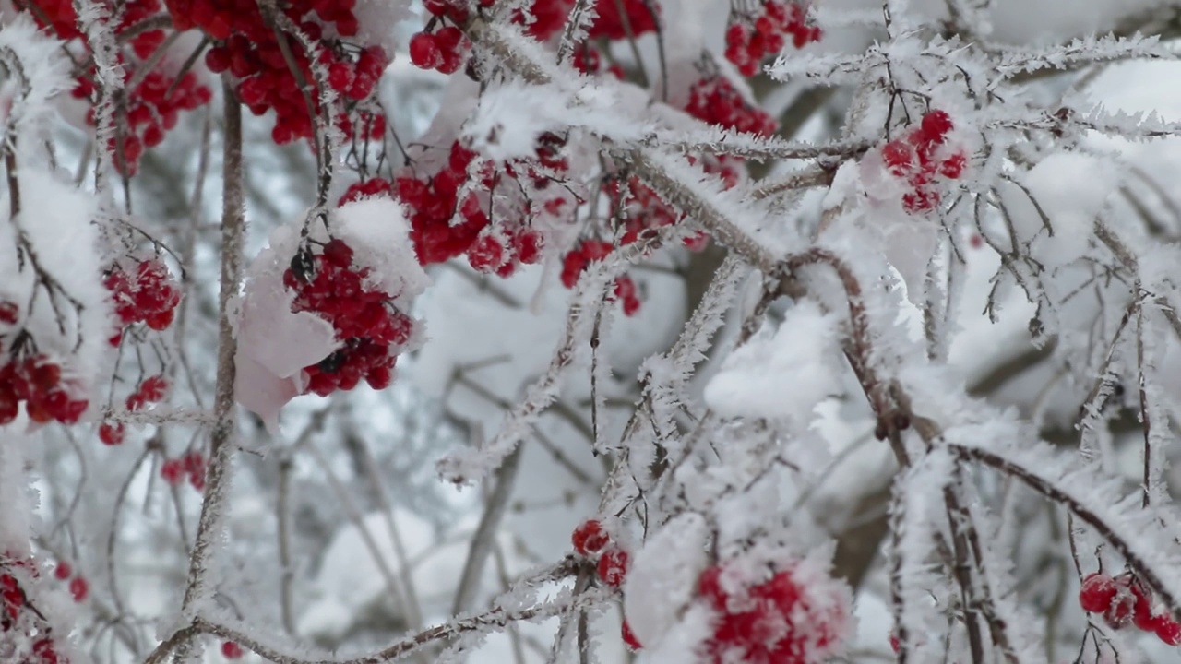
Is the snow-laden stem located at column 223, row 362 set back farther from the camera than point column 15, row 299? Yes.
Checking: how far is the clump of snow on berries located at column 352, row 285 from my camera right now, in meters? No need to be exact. Approx. 0.40 m.
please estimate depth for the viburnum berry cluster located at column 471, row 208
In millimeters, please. Approx. 451 mm.
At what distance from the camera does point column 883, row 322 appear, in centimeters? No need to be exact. Approx. 30 cm.
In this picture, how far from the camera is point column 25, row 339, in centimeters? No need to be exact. Approx. 31 cm.
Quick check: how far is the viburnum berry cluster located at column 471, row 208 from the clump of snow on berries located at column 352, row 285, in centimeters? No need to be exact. Approx. 6 cm.
